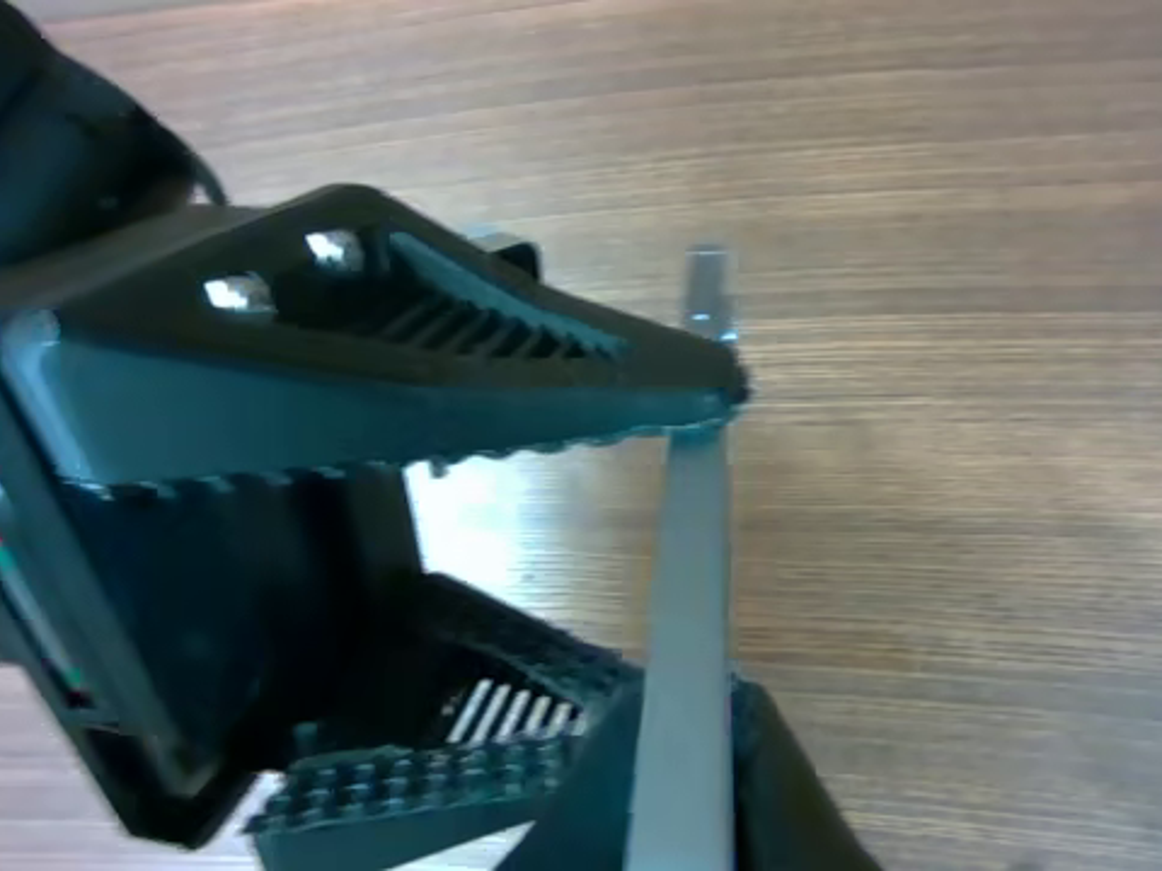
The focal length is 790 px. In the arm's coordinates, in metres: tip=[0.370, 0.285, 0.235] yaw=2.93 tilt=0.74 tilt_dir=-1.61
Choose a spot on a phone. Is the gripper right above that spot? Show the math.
Phone: at (695, 533)
Going straight down, the gripper lands at: (690, 721)
Offset right in the picture ≈ 0.001 m
Offset up in the picture ≈ 0.022 m
Picture right, in the arm's axes = (cos(yaw), sin(yaw)) = (cos(2.93), sin(2.93)) = (-0.978, 0.210)
Picture up, in the arm's axes = (-sin(yaw), cos(yaw)) = (-0.210, -0.978)
Move = offset right × picture right + offset up × picture up = 0.001 × (-0.978, 0.210) + 0.022 × (-0.210, -0.978) = (-0.006, -0.021) m
New position = tip + move = (0.370, 0.285) + (-0.006, -0.021) = (0.364, 0.264) m
Distance to move = √((-0.006)² + (-0.021)²) = 0.022 m
Lined up (within 0.02 m)? 0.022 ≥ 0.02, so no
